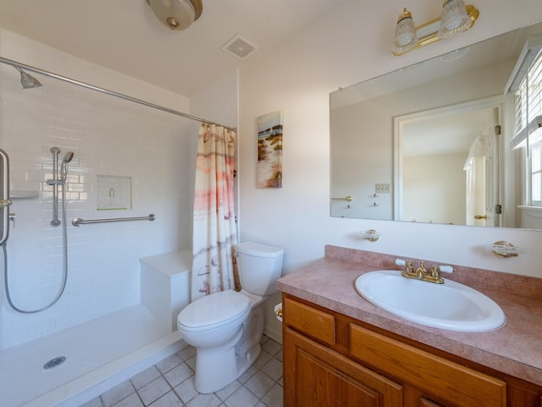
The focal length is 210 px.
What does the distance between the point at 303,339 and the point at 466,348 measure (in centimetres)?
58

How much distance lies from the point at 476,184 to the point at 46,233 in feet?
9.66

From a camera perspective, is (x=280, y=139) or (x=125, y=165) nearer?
(x=280, y=139)

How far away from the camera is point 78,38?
1.66 meters

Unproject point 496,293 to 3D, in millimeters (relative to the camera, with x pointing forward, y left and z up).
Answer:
(909, -959, -382)

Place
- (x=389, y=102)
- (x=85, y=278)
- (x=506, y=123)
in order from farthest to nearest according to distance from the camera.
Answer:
1. (x=85, y=278)
2. (x=389, y=102)
3. (x=506, y=123)

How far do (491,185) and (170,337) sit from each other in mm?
2255

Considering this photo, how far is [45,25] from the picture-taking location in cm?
153

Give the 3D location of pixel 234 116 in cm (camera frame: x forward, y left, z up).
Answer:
(208, 36, 85)

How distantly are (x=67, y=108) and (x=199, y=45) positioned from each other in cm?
128

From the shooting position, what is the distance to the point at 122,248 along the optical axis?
84.0 inches

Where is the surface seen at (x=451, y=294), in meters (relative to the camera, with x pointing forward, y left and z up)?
(0.91, -0.77, -0.39)

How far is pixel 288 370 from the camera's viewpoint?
1015mm

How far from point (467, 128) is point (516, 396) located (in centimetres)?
104

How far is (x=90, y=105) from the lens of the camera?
1944 millimetres

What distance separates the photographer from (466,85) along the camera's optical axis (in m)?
1.03

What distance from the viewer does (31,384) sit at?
125cm

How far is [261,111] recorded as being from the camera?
6.07ft

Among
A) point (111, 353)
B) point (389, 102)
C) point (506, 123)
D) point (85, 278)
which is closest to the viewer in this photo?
point (506, 123)

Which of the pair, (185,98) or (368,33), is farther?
(185,98)

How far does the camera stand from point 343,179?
1.42 meters

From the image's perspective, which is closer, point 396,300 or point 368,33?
point 396,300

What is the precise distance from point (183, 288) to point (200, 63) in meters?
2.05
